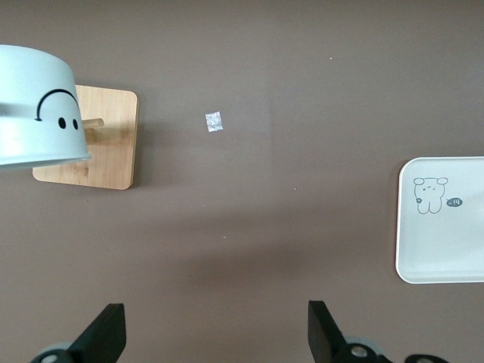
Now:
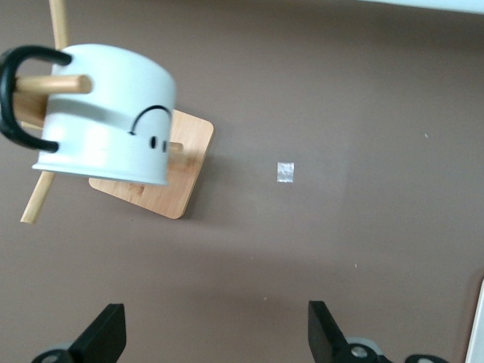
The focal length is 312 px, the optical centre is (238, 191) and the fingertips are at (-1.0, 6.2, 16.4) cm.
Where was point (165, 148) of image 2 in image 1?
[76, 126]
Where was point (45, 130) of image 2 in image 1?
out of view
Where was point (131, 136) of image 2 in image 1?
[39, 122]
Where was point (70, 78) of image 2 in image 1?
out of view
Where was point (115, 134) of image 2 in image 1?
[23, 123]
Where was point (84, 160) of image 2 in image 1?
[1, 152]
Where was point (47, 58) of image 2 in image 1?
out of view
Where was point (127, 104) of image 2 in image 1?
[25, 95]
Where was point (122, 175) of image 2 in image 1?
[41, 157]
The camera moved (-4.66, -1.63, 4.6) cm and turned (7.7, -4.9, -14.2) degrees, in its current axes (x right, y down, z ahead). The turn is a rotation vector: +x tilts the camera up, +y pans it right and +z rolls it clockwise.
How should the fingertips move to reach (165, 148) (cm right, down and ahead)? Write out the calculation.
In image 1: (76, 126)
Lens distortion: small
Corrected for the turn = (76, 126) rotated by (-7.7, 4.9, 14.2) degrees = (126, 138)
Disparity in x = 126 − 165 = -39 px
Pixels from centre = 126 − 238 = -112 px
Depth = (focal length × move right − pixels from centre × move ahead) / disparity = (312 × (-4.66) − (-112) × 4.6) / (-39) = (-1453.92 − (-515.2)) / (-39) = -938.72 / (-39) = 24.1 cm
Right of the camera = (x − centre x) × depth / focal length = (165 − 238) × 24.1 / 312 = -5.6 cm
Down from the camera = (y − centre y) × depth / focal length = (148 − 191) × 24.1 / 312 = -3.3 cm
From the fingertips = (right, down, depth) − fingertips = (-5.6, -3.3, 24.1) − (-1.0, 6.2, 16.4) = (-4.6, -9.5, 7.7) cm
Between the fingers? no
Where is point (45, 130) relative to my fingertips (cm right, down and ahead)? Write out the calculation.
In image 1: out of view, so can't triangulate
Depth by eye ≈ 20.4 cm
Right of the camera ≈ -12.8 cm
Down from the camera ≈ -4.1 cm
From the fingertips = (right, down, depth) − fingertips = (-12.8, -4.1, 20.4) − (-1.0, 6.2, 16.4) = (-11.8, -10.3, 4.0) cm
Between the fingers? no
